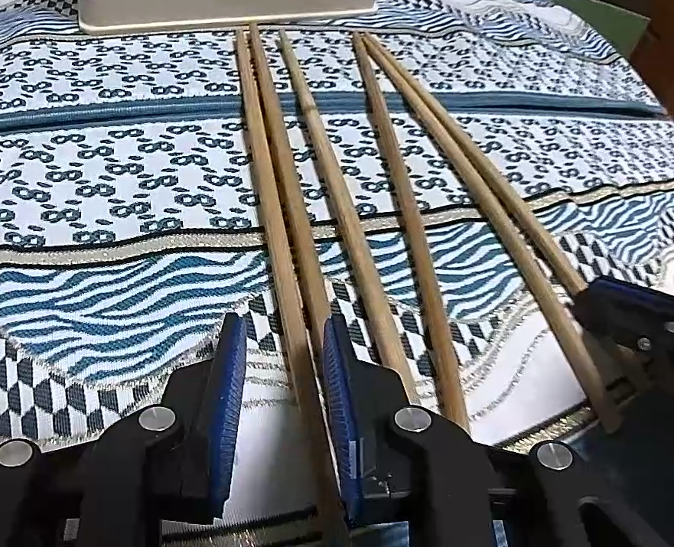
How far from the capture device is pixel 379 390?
9.4 cm

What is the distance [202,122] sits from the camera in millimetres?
190

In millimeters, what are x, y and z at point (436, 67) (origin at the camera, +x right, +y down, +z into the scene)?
(62, -120, 258)

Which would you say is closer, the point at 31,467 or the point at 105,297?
the point at 31,467

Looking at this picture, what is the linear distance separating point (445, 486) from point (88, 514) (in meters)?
0.053

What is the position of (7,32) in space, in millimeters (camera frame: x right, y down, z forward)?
(-181, -128, 188)

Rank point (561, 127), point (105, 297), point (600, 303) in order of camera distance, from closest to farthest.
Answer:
point (105, 297), point (600, 303), point (561, 127)

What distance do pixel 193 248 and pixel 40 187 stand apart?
0.217 ft

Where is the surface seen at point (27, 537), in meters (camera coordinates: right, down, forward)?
(-0.044, 0.042, 0.051)

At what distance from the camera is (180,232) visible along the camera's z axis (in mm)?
156

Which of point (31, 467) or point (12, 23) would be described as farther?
point (12, 23)

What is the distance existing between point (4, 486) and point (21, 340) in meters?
0.081

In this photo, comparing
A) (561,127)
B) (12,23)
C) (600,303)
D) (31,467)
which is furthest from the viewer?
(561,127)

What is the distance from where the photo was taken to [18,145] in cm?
15.6

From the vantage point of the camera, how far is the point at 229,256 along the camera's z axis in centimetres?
15.8

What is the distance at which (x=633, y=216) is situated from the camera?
0.755ft

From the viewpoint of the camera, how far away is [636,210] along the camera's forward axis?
243 millimetres

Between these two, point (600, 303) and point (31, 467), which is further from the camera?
point (600, 303)

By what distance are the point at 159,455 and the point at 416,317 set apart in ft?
0.362

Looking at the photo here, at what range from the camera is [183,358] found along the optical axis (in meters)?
0.135

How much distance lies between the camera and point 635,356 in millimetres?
182

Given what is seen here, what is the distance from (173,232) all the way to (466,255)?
0.114 metres

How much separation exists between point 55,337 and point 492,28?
1.161 feet
